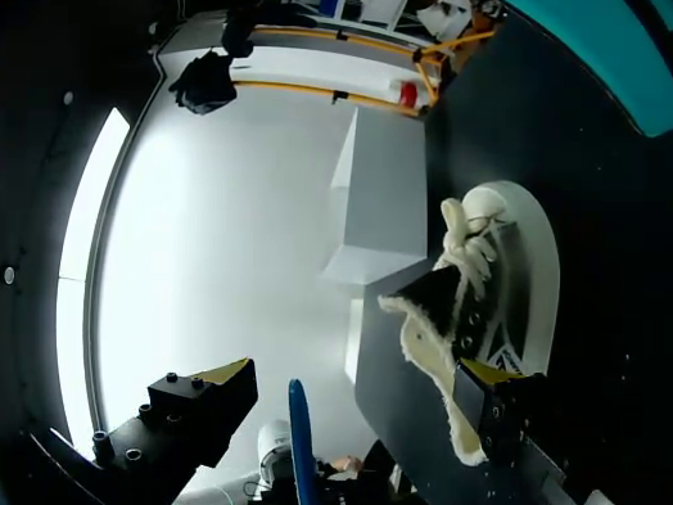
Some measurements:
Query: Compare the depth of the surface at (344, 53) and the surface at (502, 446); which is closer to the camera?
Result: The surface at (502, 446)
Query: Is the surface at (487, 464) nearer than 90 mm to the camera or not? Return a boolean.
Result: False
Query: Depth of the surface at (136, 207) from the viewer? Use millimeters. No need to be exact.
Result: 1578 mm
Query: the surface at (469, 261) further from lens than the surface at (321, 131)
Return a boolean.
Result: False
